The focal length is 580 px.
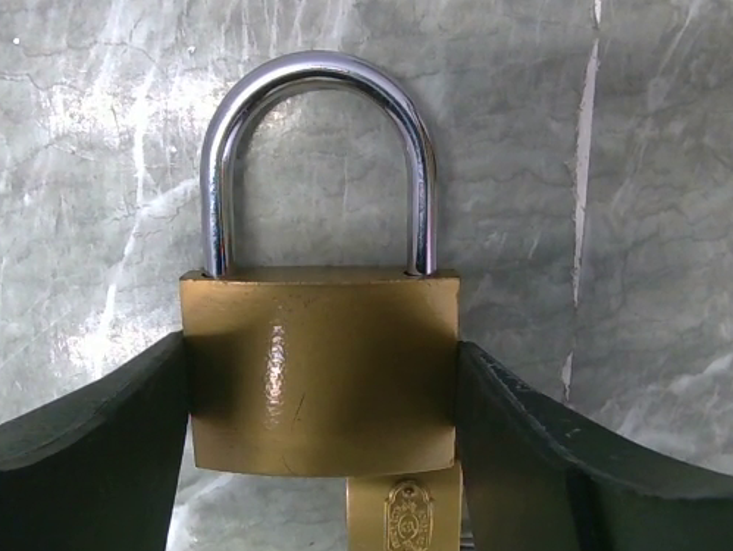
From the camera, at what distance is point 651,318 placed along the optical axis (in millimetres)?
153

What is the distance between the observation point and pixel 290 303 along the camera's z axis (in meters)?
0.13

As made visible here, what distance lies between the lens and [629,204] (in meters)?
0.15

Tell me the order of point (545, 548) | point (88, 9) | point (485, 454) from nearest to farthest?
point (545, 548), point (485, 454), point (88, 9)

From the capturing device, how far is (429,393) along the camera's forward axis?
139 mm

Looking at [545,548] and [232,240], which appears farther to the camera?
[232,240]

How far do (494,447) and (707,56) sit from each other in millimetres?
106

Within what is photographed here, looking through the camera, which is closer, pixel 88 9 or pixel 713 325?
pixel 88 9

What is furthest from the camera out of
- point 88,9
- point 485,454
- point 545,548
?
point 88,9

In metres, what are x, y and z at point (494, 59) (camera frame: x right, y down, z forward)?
(0.030, -0.051, 0.136)

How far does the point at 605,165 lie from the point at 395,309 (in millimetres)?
64

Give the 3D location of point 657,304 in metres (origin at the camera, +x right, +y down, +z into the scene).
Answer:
(0.076, 0.008, 0.152)

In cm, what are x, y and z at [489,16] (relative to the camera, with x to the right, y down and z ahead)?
(2.9, -6.0, 13.4)

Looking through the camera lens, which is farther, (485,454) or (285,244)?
(285,244)

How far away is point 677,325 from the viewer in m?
0.15

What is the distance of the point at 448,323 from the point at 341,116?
0.183ft

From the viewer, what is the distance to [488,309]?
0.15 m

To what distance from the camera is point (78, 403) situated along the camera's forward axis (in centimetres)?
9.5

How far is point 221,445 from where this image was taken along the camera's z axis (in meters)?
0.14

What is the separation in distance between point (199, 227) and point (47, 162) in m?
0.04

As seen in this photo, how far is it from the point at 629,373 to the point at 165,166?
0.13m

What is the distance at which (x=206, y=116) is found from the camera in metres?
0.14

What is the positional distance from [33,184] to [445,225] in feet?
0.34
